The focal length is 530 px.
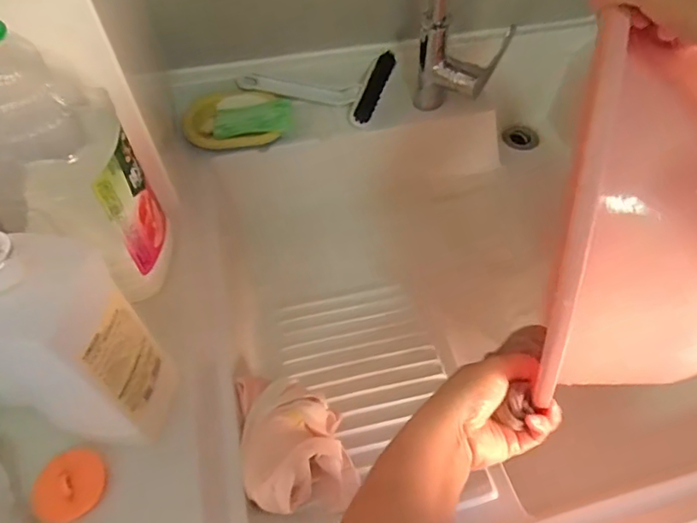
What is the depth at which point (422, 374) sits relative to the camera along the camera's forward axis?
58.0 cm

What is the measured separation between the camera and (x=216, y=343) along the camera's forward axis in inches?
23.47

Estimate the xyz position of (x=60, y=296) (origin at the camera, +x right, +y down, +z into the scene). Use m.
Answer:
(-0.183, 0.022, 0.356)

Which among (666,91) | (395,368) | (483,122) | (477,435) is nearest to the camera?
(666,91)

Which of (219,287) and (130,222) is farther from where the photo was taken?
(219,287)

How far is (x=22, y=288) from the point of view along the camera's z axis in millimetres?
334

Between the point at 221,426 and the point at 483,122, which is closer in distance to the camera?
the point at 221,426

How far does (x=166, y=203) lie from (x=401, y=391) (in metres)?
0.33

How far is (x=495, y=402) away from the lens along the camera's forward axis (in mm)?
409

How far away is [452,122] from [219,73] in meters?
0.33

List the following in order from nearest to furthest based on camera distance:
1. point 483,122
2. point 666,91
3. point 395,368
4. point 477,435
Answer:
1. point 666,91
2. point 477,435
3. point 395,368
4. point 483,122

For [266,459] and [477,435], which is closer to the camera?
[477,435]

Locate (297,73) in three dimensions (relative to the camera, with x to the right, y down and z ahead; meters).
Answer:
(-0.072, -0.272, 0.778)

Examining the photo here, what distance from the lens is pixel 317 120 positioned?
75.7 cm

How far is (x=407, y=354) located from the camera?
607mm

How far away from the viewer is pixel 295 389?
0.54 metres

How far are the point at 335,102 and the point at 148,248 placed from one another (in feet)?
1.19

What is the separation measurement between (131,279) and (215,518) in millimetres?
242

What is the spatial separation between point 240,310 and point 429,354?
0.739 ft

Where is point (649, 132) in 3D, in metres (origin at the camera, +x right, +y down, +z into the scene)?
(0.198, -0.085, 0.338)

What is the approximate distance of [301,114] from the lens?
761 millimetres

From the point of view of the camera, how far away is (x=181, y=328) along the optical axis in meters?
0.58

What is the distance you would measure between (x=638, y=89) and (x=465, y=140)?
0.45 m
